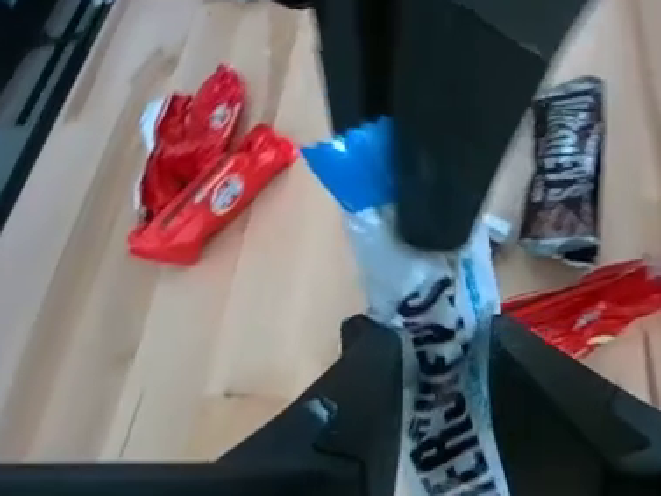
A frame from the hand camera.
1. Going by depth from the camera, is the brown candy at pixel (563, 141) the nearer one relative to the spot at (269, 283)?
yes
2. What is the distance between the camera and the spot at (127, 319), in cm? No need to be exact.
29cm
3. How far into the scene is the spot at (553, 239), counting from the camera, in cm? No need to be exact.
20cm
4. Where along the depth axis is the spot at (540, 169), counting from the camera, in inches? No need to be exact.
8in
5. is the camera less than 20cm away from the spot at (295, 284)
no
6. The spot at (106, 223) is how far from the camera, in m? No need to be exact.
0.34m
